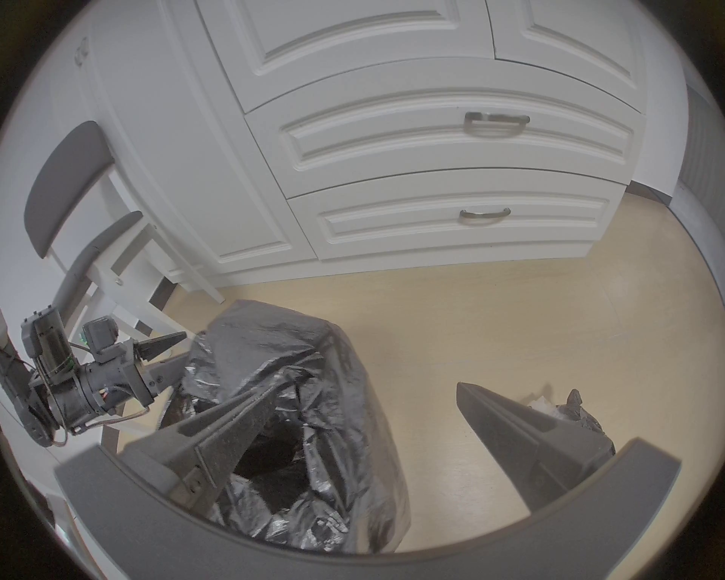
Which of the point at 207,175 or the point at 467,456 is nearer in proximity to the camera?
the point at 467,456

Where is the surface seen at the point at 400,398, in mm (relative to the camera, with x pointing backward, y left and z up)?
(-342, -74, -206)

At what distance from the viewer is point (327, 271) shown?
0.556 metres

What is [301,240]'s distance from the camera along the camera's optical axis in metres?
0.459

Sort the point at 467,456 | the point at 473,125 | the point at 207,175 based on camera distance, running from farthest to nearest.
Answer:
the point at 207,175, the point at 467,456, the point at 473,125

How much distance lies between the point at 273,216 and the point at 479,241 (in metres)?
0.474

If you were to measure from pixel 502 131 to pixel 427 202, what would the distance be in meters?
0.185

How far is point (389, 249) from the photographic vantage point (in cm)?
45.6

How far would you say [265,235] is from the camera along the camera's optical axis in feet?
1.482

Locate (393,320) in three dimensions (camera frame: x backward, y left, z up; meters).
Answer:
(-0.445, -0.073, -0.067)

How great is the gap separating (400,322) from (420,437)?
240mm

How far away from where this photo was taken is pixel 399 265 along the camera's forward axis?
1.678 feet

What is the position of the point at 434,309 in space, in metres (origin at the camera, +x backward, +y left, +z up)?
(-0.434, -0.166, -0.042)

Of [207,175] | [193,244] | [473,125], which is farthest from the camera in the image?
[193,244]

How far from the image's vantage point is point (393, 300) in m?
0.473

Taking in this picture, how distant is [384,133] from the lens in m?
0.255

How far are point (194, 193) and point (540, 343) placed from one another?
848mm

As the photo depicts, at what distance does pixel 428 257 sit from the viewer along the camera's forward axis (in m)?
0.476

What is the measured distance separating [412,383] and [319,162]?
44.3cm

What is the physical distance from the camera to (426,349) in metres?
0.386

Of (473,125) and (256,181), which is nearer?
(473,125)

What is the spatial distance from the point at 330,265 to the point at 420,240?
0.248m
